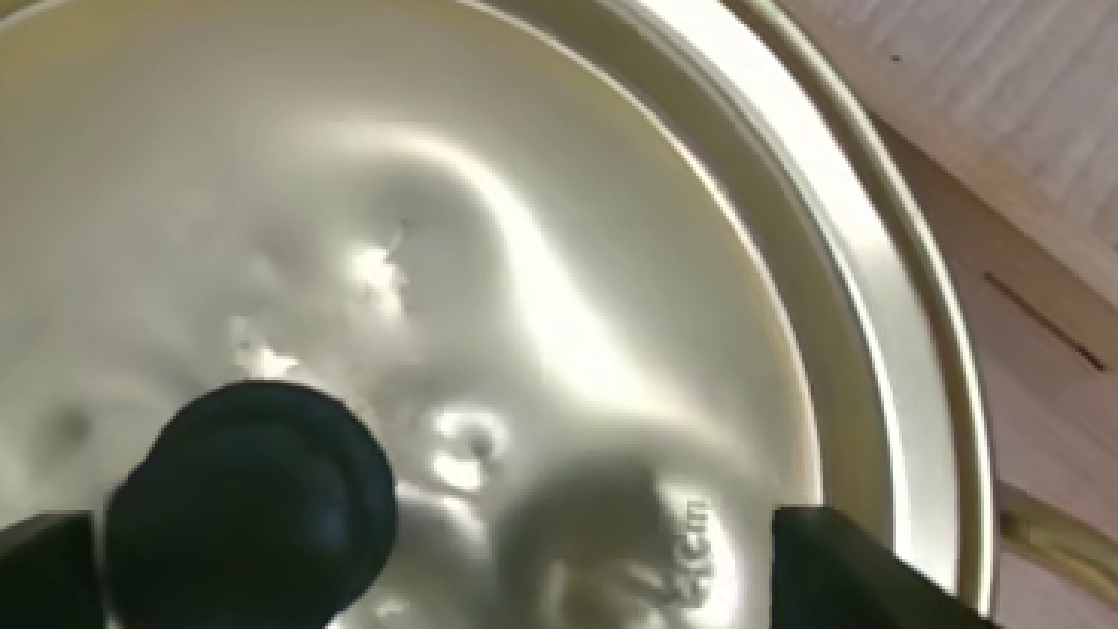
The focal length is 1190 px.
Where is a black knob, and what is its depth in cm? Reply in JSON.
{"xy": [253, 524], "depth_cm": 10.7}
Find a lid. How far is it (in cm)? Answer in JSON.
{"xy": [138, 101], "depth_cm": 13.8}
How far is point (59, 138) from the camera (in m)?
0.137
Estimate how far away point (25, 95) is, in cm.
13.7
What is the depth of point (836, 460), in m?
0.145
